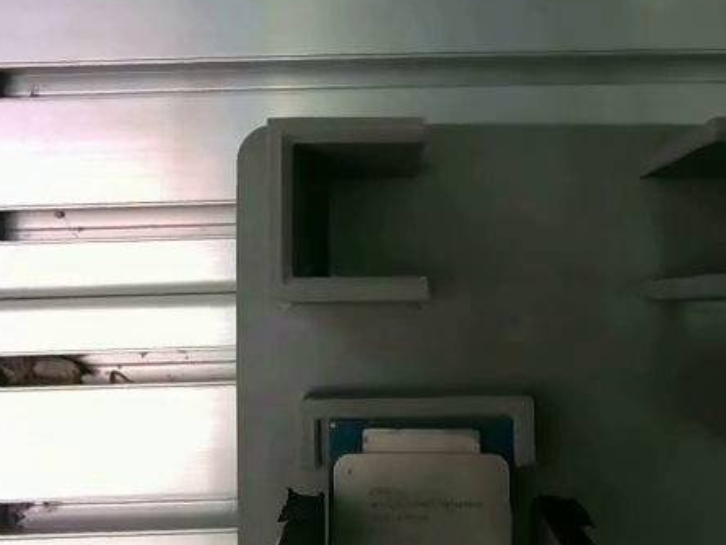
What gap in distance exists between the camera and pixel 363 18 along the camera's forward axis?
17.9 cm

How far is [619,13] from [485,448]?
125 millimetres

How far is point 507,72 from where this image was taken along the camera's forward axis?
0.180m

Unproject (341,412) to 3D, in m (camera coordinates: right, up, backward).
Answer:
(-0.005, -0.034, -0.158)

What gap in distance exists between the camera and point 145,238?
17.9cm

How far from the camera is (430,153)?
0.172 metres

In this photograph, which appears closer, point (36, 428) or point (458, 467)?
point (458, 467)

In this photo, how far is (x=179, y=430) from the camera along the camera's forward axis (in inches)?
6.95

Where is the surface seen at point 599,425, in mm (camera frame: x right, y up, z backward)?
(63, -41, -168)

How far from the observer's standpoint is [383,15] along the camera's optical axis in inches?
7.06

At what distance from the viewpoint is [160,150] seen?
179 mm

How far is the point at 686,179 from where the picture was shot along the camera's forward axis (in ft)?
0.554

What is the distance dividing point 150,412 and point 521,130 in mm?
126

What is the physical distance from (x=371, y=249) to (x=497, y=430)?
0.056 metres

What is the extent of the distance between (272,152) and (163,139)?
0.059 m

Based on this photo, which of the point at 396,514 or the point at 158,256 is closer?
the point at 396,514
